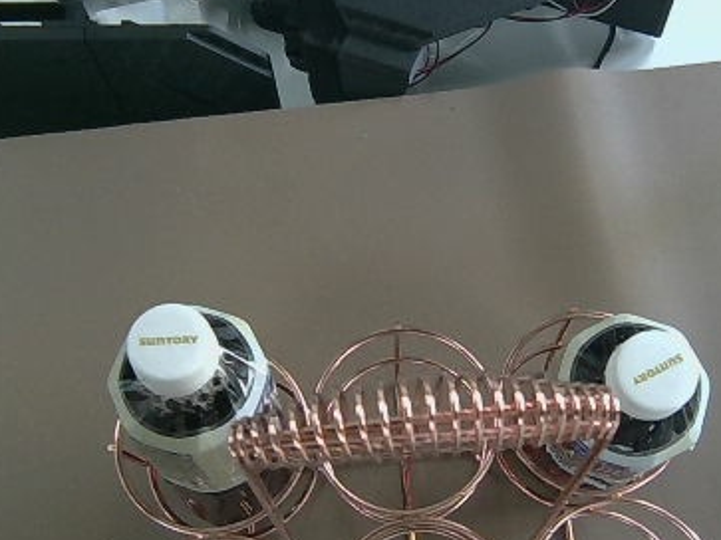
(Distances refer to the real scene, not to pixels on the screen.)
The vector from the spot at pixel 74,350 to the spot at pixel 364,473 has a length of 183 mm.
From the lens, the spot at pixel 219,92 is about 614 mm away.
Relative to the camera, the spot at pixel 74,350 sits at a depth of 552 mm.
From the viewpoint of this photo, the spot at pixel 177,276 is 565 mm away.
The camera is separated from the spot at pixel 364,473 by 526 mm.
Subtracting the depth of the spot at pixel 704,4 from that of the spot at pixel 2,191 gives -154 mm.
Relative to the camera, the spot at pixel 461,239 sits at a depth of 569 mm.
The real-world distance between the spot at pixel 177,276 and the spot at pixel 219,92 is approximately 131 mm.
